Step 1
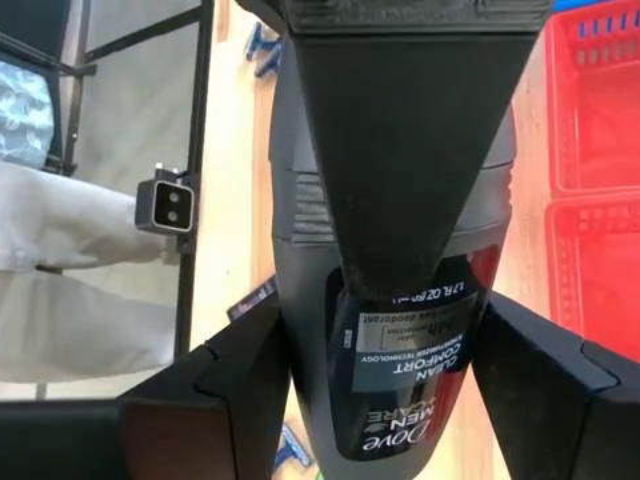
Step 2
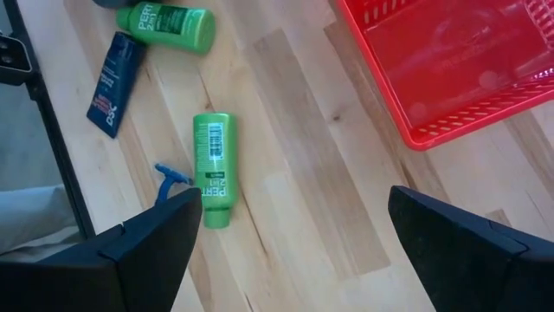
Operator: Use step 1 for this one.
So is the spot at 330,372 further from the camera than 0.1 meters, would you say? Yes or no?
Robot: no
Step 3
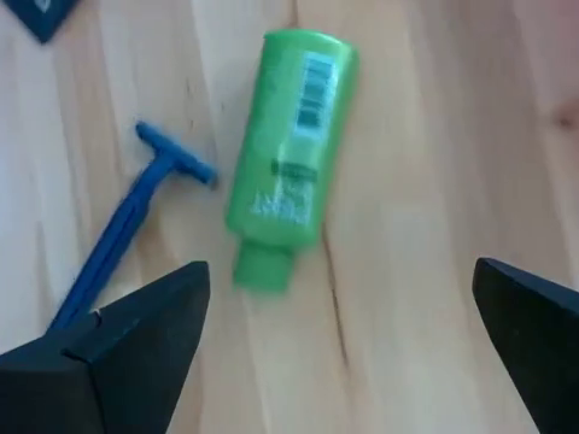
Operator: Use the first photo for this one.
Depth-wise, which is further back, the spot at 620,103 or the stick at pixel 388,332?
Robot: the spot at 620,103
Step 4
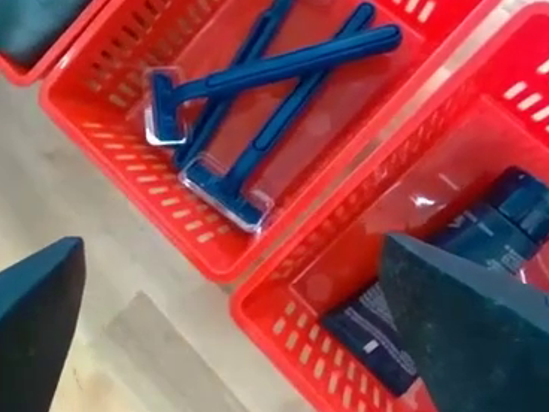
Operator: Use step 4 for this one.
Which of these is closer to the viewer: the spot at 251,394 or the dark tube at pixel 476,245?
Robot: the dark tube at pixel 476,245
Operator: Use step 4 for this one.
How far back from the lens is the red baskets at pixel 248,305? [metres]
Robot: 0.182 meters
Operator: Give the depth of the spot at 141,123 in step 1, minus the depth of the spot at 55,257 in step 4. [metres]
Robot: 1.822 meters
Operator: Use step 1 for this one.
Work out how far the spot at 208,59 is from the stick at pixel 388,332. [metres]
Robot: 0.464 meters
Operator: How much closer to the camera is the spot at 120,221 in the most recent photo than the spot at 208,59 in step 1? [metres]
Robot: 0.225 meters
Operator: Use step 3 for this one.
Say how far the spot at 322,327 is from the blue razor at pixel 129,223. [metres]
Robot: 0.091 meters
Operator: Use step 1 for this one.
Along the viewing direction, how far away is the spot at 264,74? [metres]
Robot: 0.423 meters
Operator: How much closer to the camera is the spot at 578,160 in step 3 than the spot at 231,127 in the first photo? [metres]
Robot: 0.288 meters
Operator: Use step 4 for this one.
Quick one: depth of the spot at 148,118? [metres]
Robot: 0.235 meters
